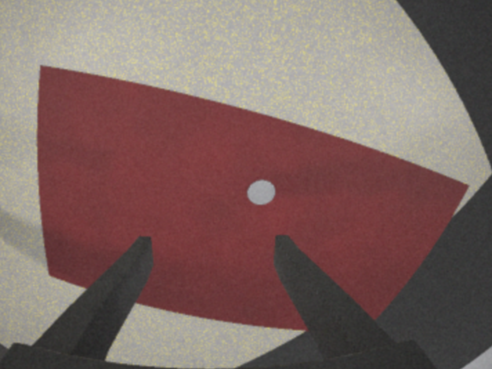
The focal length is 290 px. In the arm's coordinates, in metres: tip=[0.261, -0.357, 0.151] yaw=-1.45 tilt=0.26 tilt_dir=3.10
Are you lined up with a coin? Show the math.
Coin: at (261, 192)
Going straight down, the gripper lands at: (218, 168)
Offset right in the image ~ 0.040 m
Offset up in the image ~ -0.024 m
Image right, in the arm's axes = (cos(yaw), sin(yaw)) = (cos(-1.45), sin(-1.45)) = (0.121, -0.993)
Image up, in the arm's axes = (-sin(yaw), cos(yaw)) = (0.993, 0.121)
Move = offset right * image right + offset up * image up = 0.040 * (0.121, -0.993) + (-0.024) * (0.993, 0.121) = (-0.019, -0.043) m
Goal = tip + move = (0.261, -0.357) + (-0.019, -0.043) = (0.242, -0.400) m
Distance to move = sqrt((-0.019)**2 + (-0.043)**2) = 0.047 m
Lined up (within 0.02 m)? 0.047 >= 0.02, so no
